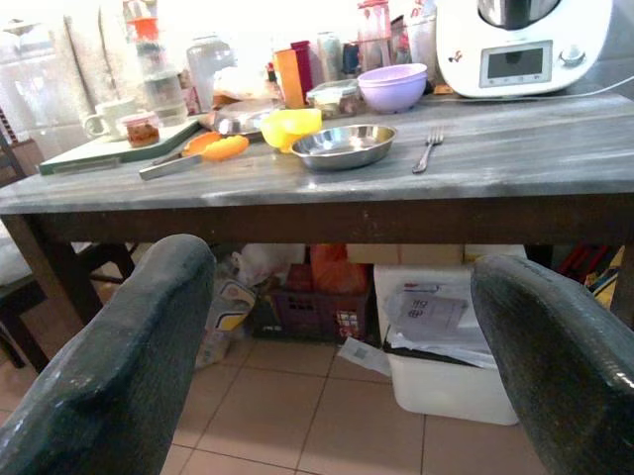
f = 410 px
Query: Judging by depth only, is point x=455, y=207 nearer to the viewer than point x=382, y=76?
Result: Yes.
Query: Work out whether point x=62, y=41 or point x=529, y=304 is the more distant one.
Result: Point x=62, y=41.
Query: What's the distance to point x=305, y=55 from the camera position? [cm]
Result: 108.0 centimetres.
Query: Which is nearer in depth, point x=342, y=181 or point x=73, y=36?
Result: Point x=342, y=181.
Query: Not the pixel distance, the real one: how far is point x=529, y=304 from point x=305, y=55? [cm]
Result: 112.0 centimetres.
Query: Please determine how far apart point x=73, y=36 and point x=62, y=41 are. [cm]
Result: 4.5 centimetres.
